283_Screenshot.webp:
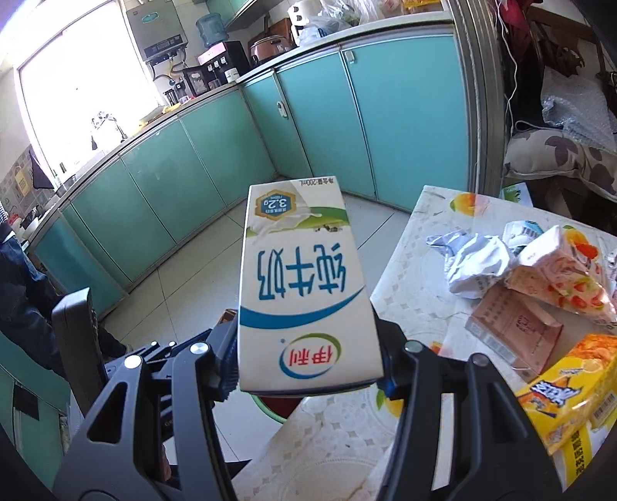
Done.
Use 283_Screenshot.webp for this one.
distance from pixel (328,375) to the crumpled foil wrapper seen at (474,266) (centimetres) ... 14.4
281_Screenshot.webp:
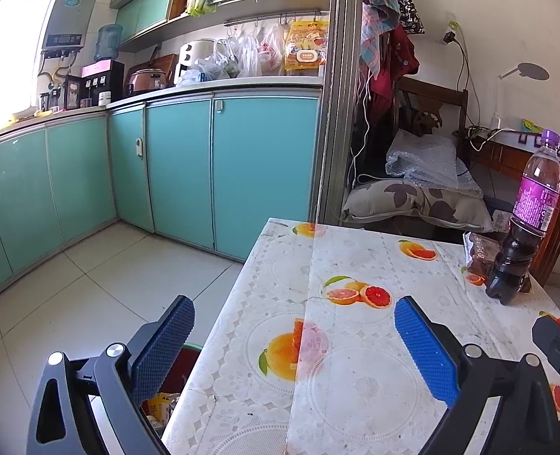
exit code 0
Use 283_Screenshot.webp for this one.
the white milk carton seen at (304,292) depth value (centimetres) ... 9.0
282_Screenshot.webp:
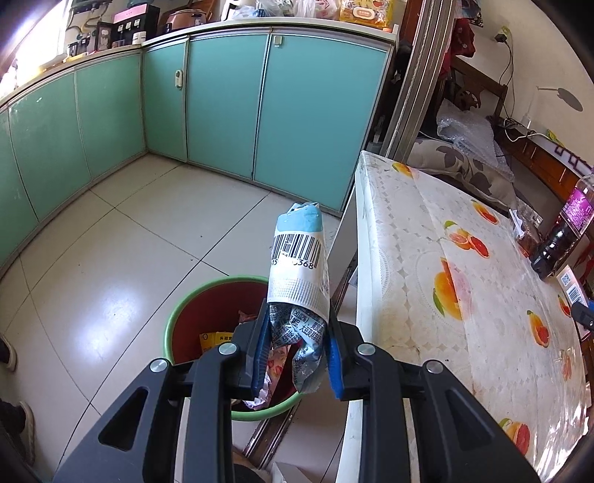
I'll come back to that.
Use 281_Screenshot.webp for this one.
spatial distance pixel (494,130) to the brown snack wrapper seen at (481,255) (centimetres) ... 57.6
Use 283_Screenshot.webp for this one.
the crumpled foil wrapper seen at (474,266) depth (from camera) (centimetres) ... 14.7
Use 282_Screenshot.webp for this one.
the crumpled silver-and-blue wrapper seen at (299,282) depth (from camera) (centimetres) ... 8.7
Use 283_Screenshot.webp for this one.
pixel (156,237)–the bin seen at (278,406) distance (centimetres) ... 125.6
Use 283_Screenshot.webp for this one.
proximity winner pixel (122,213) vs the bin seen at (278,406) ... bin seen at (278,406)
